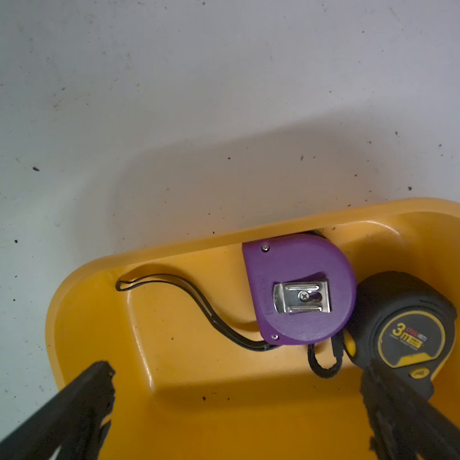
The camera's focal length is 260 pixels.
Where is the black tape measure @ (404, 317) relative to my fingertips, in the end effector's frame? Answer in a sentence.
Go 3.8 inches right, 0.9 inches down and 1.9 inches forward.
